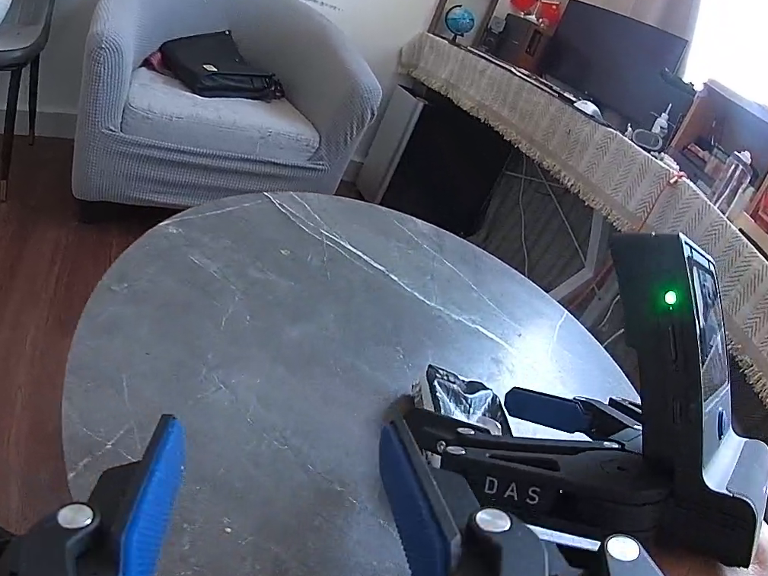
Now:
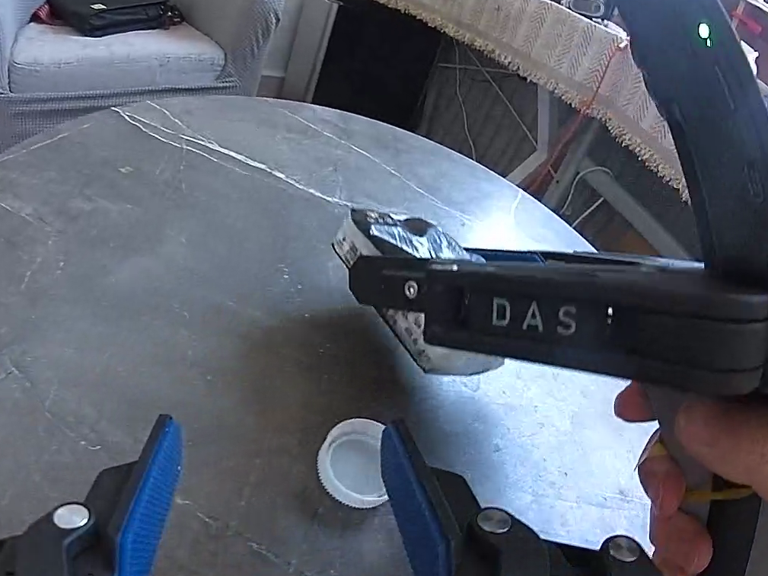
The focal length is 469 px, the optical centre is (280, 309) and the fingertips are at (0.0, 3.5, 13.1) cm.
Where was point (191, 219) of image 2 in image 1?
[336, 302]
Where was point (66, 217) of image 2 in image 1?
[245, 281]
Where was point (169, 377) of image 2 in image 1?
[329, 410]
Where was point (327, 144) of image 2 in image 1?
[426, 256]
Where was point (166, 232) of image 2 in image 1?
[320, 308]
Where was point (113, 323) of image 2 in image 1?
[289, 366]
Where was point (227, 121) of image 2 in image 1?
[354, 224]
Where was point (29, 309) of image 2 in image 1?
[228, 345]
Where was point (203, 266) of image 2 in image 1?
[347, 338]
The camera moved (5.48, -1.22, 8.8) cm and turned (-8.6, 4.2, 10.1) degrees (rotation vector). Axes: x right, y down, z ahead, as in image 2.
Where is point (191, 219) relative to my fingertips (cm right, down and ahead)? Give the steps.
In image 1: (336, 302)
Lens distortion: small
Corrected for the turn = (336, 302) rotated by (8.6, -4.2, -10.1) degrees = (294, 225)
Parallax in x = 294 − 191 = 103 px
Pixels from centre = 294 − 280 = 14 px
Depth = (focal length × move right − pixels from centre × move ahead) ÷ parallax = (469 × 5.48 − 14 × 8.8) ÷ 103 = (2570.12 − 123.2) ÷ 103 = 2446.92 ÷ 103 = 23.8 cm
Right of the camera ≈ -4.6 cm
Down from the camera ≈ -4.7 cm
Offset = (right, down, depth) − fingertips = (-4.6, -4.7, 23.8) − (0.0, 3.5, 13.1) = (-4.6, -8.2, 10.7) cm
Between the fingers? no
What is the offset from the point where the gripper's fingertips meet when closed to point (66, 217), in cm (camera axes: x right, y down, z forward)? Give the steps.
In image 1: (245, 281)
Lens distortion: too large to triangulate
Depth by eye ≈ 21.4 cm
Right of the camera ≈ -10.7 cm
Down from the camera ≈ -4.6 cm
Offset = (right, down, depth) − fingertips = (-10.7, -4.6, 21.4) − (0.0, 3.5, 13.1) = (-10.7, -8.1, 8.3) cm
Between the fingers? no
